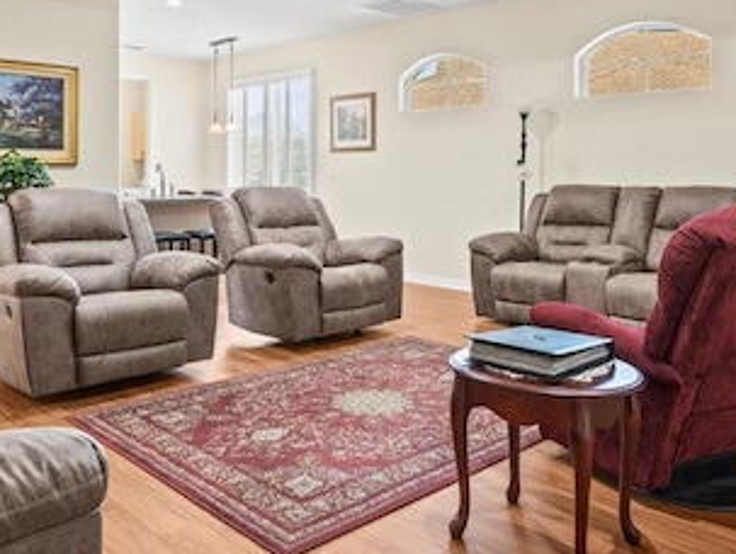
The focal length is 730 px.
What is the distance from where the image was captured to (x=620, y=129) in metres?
5.91

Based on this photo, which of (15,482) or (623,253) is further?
(623,253)

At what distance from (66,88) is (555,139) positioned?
421 centimetres

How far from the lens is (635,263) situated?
497 cm

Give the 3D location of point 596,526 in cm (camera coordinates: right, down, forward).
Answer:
(74, 79, 249)

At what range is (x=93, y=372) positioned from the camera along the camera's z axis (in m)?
3.77

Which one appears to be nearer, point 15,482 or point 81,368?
point 15,482

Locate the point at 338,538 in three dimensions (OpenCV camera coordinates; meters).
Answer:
(-0.09, 0.80, 2.44)

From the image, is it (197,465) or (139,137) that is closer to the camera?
(197,465)

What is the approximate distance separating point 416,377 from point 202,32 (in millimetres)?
5881

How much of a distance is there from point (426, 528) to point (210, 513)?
28.7 inches

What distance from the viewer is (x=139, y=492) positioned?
9.15 feet

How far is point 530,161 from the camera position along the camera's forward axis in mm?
6538

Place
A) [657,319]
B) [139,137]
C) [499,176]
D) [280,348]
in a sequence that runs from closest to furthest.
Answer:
[657,319] < [280,348] < [499,176] < [139,137]

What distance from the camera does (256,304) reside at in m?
4.84

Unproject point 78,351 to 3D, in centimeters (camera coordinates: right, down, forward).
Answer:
(-143, 34, 372)

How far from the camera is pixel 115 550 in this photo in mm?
2402

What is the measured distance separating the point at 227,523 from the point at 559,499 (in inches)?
45.3

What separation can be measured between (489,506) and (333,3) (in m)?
5.35

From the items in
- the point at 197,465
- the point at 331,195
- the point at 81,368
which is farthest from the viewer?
the point at 331,195

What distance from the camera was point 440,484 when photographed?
279 centimetres

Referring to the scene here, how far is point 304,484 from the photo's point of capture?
2.78m

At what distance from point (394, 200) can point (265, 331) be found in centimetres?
339
